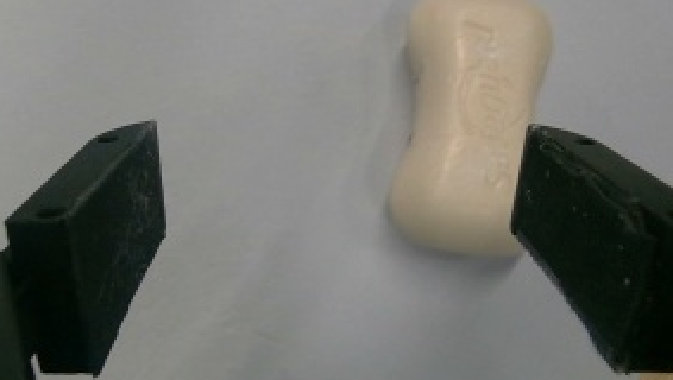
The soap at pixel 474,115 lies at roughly one hundred sixty-six millimetres from the camera.
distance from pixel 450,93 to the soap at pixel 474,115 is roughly ten millimetres
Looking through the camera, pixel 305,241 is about one hundred eighty-seven millimetres away.
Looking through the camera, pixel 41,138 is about one hundred eighty-four millimetres away.
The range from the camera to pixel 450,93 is one hundred sixty-eight millimetres.
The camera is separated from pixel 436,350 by one hundred eighty-five millimetres.
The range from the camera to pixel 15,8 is one hundred ninety-one millimetres.
